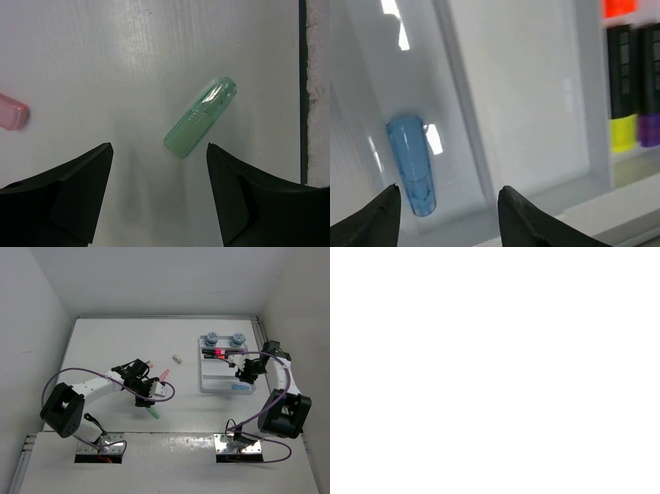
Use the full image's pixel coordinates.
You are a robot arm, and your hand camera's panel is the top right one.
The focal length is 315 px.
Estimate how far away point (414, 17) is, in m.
0.213
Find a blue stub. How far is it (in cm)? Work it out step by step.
Pixel: (412, 163)
Endpoints: (402, 114), (429, 213)
Apparent size = sqrt((429 - 402)^2 + (213 - 114)^2) = 103 px
Real size: about 8.1 cm
Depth = focal length * real size / apparent size = 315 * 8.1 / 103 = 24.8 cm
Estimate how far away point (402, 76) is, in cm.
22.5
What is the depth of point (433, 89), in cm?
23.2
